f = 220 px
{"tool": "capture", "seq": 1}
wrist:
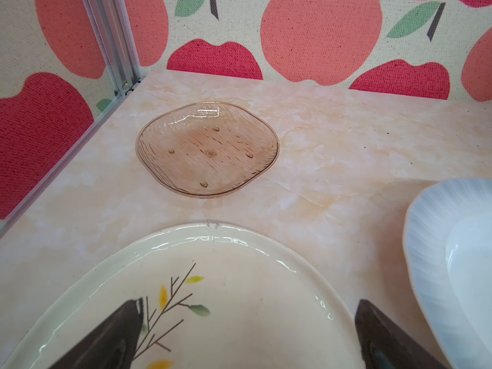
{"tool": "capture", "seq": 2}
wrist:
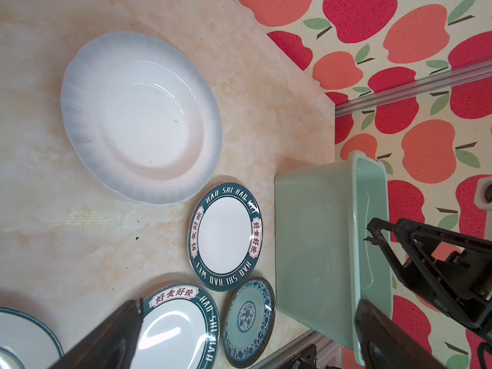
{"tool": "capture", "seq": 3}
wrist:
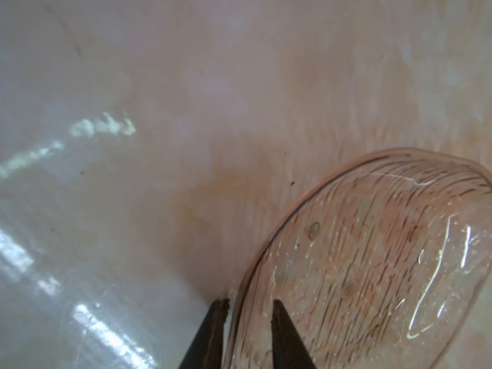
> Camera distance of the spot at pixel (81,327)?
3.1 inches.
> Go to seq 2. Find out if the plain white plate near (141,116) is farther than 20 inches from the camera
No.
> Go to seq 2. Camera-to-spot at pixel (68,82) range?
9.2 inches.
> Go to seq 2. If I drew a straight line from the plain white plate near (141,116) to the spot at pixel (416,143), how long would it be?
31.6 inches.
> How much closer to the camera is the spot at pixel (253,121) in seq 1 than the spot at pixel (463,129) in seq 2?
12.7 inches.
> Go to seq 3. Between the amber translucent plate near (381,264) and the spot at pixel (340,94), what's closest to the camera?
The spot at pixel (340,94).
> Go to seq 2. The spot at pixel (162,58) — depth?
12.2 inches.
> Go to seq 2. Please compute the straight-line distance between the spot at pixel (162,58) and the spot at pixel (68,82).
4.8 inches.
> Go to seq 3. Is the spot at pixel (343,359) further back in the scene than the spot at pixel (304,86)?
Yes.
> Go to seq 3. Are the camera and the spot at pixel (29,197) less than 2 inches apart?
No.
